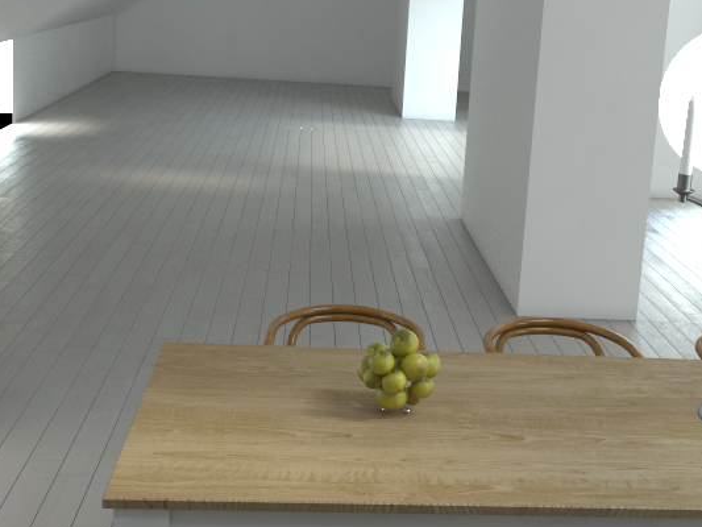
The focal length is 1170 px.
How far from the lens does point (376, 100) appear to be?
1716 cm

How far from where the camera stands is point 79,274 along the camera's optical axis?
7075 millimetres

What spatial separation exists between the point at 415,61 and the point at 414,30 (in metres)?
0.39

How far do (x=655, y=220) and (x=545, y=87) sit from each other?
3.60 m

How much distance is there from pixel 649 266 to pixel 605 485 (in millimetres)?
5629

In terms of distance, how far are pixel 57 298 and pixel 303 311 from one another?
114 inches

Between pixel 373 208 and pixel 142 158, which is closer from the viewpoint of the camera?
pixel 373 208

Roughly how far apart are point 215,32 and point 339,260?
1205 centimetres

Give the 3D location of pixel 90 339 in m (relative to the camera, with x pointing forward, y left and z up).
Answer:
(5.92, 1.29, -0.37)

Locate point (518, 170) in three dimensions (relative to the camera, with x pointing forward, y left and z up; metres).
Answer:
(6.81, -0.99, 0.55)

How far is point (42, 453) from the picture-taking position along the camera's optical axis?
15.0 ft

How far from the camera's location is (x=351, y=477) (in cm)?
259

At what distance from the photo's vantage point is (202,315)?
6397mm

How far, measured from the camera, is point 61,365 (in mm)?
5542

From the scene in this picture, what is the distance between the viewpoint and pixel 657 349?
6.19m

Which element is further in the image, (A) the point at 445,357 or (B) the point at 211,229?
(B) the point at 211,229

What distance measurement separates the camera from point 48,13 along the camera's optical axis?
40.6 feet

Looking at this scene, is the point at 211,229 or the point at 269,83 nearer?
the point at 211,229

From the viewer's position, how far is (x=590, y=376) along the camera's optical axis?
3306mm

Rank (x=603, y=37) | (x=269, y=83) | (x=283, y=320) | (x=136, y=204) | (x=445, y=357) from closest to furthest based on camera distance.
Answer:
1. (x=445, y=357)
2. (x=283, y=320)
3. (x=603, y=37)
4. (x=136, y=204)
5. (x=269, y=83)

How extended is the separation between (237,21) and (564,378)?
1644cm

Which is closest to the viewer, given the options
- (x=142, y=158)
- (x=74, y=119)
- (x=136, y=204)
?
(x=136, y=204)

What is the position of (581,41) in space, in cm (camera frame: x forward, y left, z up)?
(630, -127, 122)
